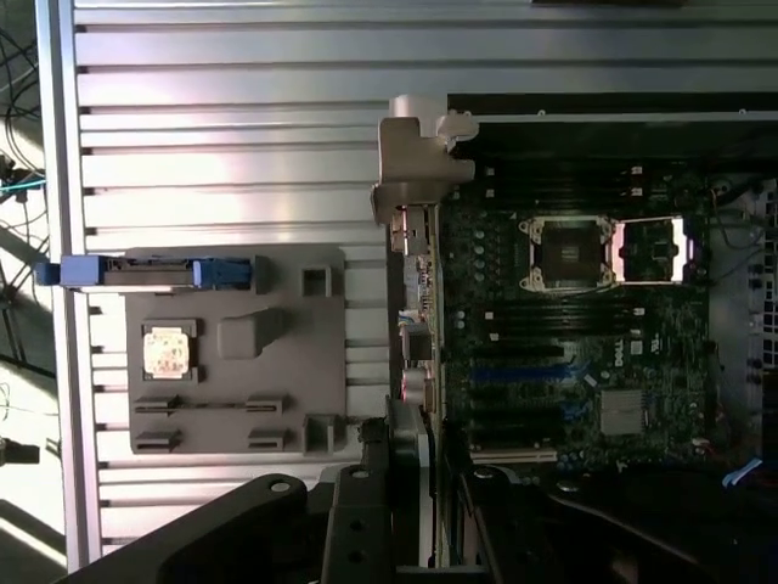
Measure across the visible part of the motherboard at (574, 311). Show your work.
Actual size ≈ 30.6 cm
Opposite edges: (573, 470), (575, 161)
Size in the image = √((575 - 573)² + (470 - 161)²) = 309 px
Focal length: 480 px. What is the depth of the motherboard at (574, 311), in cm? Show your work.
Distance from the camera = focal length · actual size / size in the image = 480 · 30.6 / 309 = 47.5 cm
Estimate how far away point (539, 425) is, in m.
0.476
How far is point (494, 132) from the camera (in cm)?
34.4
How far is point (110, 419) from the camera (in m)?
0.486
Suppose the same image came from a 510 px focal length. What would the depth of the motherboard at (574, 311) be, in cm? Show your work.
Distance from the camera = focal length · actual size / size in the image = 510 · 30.6 / 309 = 50.5 cm
